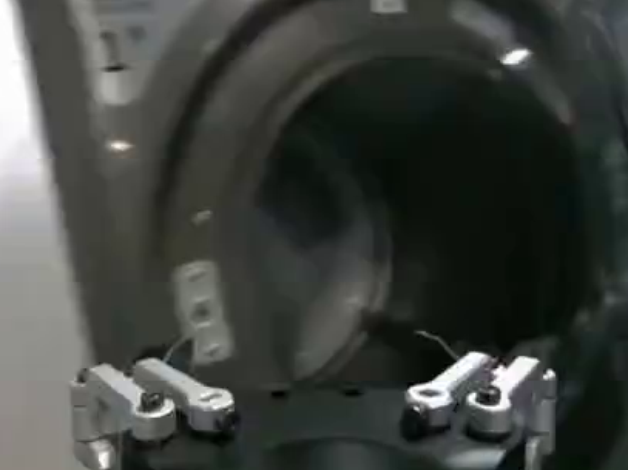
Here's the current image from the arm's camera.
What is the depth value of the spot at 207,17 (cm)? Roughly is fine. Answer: 41 cm
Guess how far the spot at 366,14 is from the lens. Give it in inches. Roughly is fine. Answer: 18 in
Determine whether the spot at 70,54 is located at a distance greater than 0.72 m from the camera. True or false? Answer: false
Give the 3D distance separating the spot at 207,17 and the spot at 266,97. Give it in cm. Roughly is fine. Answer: 8 cm
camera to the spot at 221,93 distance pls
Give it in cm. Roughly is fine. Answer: 42 cm
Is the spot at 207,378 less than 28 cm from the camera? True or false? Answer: false
